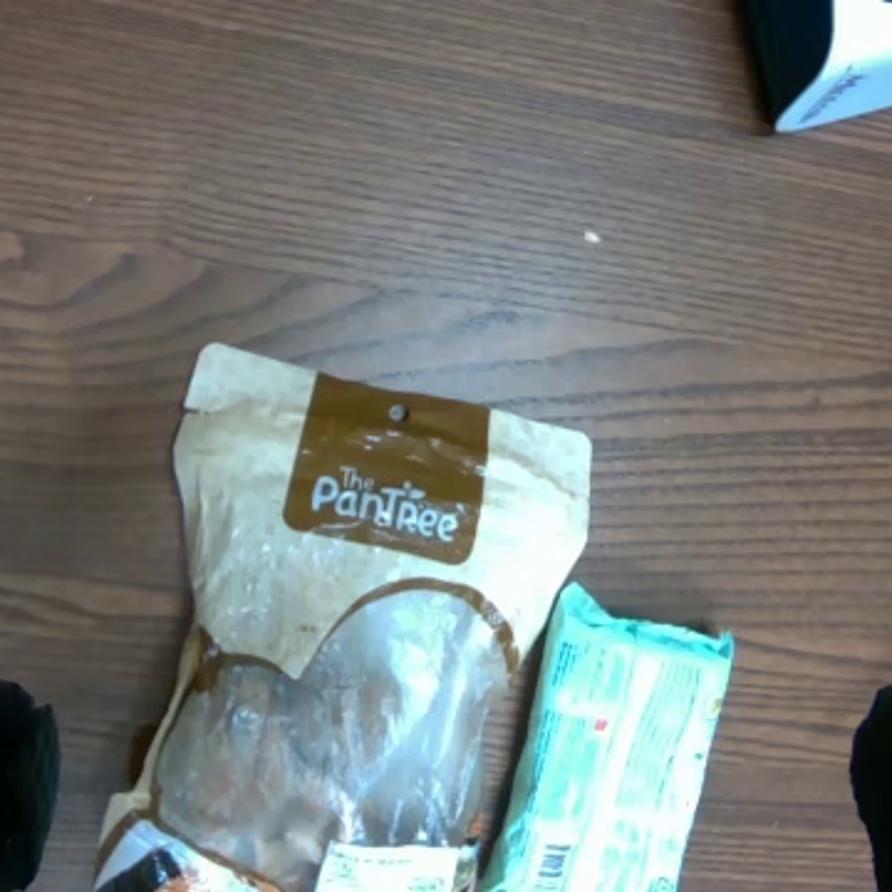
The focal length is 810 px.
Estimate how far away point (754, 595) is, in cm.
34.3
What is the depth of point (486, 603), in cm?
29.8
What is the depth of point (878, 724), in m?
0.09
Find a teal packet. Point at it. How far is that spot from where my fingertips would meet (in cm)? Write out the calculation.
Where the fingertips would meet: pixel (425, 733), depth ≈ 9.5 cm
Teal packet: pixel (633, 685), depth ≈ 30.4 cm
Ahead = object depth − fingertip depth = 30.4 − 9.5 = 20.9 cm
Right of the fingertips ≈ 7.7 cm
Down from the fingertips ≈ 5.6 cm
Straight-line distance = √(ahead² + right² + down²) = √(20.9² + 7.7² + 5.6²) = 23.0 cm
